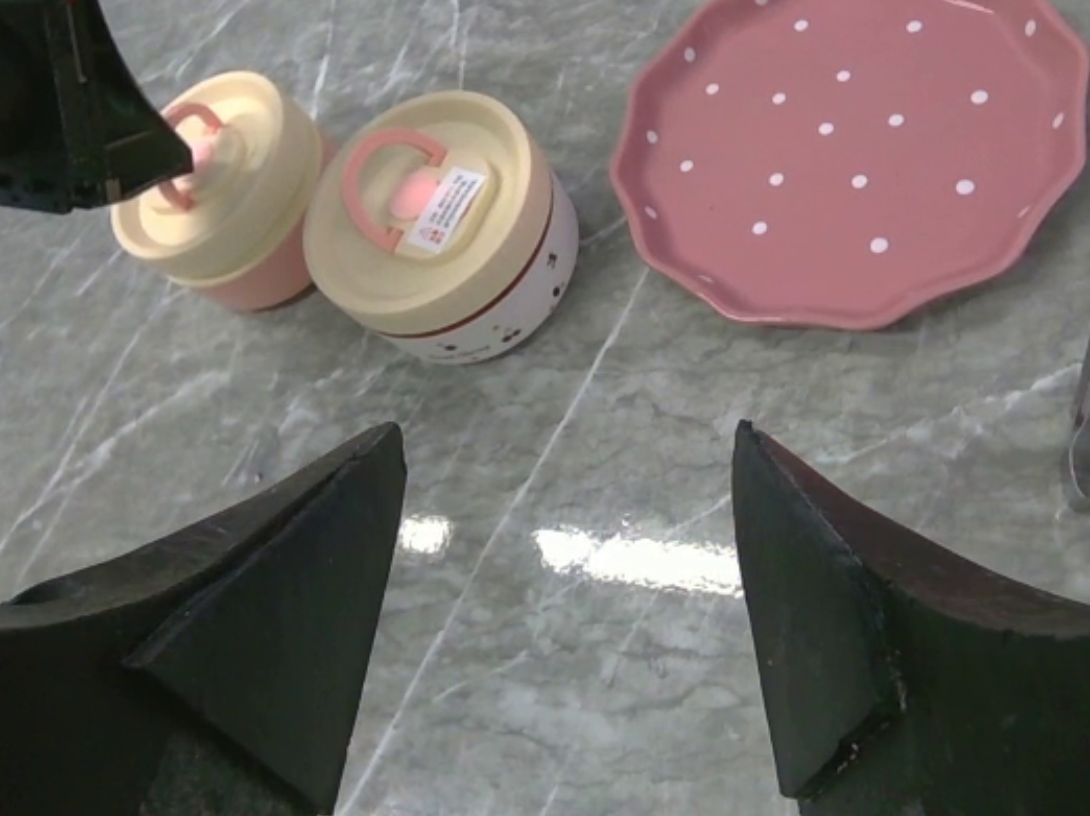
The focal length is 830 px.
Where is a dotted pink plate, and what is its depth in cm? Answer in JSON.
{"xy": [852, 140], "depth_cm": 35.7}
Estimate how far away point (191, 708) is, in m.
0.07
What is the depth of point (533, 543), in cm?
34.8
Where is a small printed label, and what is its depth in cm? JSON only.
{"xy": [431, 234], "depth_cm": 34.9}
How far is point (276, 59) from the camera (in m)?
0.56
